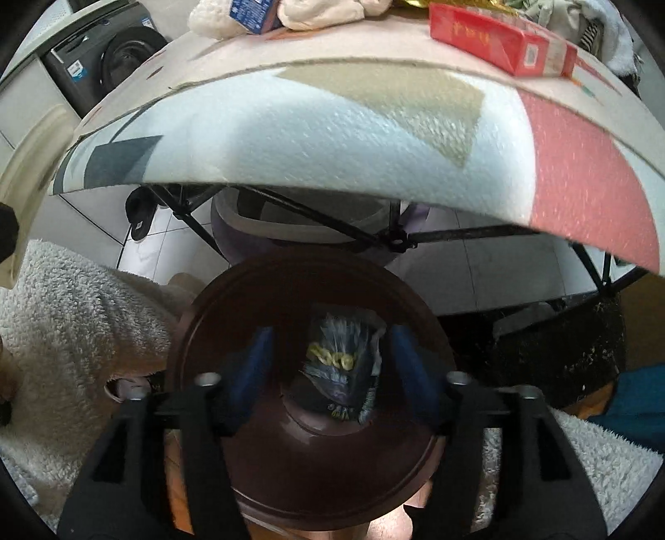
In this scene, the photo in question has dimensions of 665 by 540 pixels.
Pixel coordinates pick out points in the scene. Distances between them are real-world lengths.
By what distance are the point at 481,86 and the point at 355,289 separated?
18.6 cm

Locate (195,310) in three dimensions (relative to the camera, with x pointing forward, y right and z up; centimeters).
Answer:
(21.9, -13.2, -4.3)

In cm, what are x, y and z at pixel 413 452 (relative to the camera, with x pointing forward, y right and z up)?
(16.9, 7.0, -16.0)

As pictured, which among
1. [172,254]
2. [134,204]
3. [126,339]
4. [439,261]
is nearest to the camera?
[126,339]

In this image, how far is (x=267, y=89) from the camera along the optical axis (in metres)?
0.09

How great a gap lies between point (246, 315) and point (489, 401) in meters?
0.23

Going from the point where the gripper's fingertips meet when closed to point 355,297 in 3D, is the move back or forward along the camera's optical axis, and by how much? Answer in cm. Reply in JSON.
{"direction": "forward", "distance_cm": 10.0}

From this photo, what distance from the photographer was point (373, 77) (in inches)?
3.22

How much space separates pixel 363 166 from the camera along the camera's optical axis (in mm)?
74

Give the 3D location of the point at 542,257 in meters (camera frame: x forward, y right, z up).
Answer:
(0.525, 0.573, 0.023)

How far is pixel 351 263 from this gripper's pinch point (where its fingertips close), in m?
0.10

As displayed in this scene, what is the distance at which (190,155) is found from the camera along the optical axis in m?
0.09

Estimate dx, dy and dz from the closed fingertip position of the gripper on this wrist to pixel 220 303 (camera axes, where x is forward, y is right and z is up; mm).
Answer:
(100, -109, 0)

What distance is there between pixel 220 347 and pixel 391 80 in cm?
25.7

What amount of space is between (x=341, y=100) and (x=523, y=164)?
0.07m

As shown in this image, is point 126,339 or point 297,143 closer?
point 297,143

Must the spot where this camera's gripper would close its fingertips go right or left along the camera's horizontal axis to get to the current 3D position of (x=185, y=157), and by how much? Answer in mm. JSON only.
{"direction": "left", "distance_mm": 65}

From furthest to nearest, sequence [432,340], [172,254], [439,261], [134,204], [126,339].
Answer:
[134,204]
[172,254]
[439,261]
[126,339]
[432,340]

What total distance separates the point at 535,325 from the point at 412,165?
63.9 cm

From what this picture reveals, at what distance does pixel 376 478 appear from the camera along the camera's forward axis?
0.17 meters

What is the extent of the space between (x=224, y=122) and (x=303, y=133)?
0.04 meters

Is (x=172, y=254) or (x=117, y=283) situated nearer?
(x=117, y=283)

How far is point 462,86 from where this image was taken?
0.07 meters

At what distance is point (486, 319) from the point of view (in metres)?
0.50

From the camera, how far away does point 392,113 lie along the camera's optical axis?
74 mm

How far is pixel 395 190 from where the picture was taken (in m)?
0.07

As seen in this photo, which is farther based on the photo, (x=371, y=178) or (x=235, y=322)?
(x=235, y=322)
